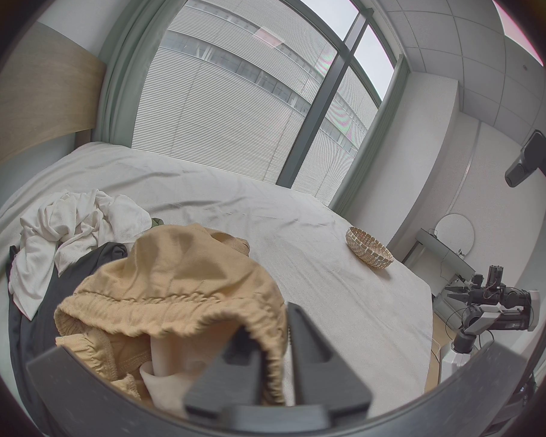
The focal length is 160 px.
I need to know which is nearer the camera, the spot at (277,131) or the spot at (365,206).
spot at (277,131)
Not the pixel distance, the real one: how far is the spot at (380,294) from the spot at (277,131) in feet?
4.7
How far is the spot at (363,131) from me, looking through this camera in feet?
5.5
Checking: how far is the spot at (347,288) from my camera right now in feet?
1.4
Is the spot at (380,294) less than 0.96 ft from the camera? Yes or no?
No
